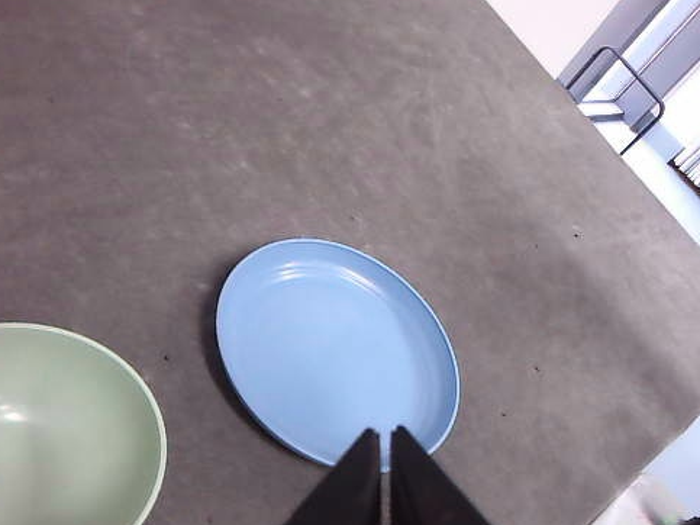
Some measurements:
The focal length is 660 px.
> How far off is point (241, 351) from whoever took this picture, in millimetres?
459
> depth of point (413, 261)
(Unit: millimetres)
632
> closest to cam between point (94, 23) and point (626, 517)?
point (626, 517)
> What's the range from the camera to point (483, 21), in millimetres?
1113
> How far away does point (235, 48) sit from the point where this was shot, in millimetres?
710
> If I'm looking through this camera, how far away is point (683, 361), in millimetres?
749
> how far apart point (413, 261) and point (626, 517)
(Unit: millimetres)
293
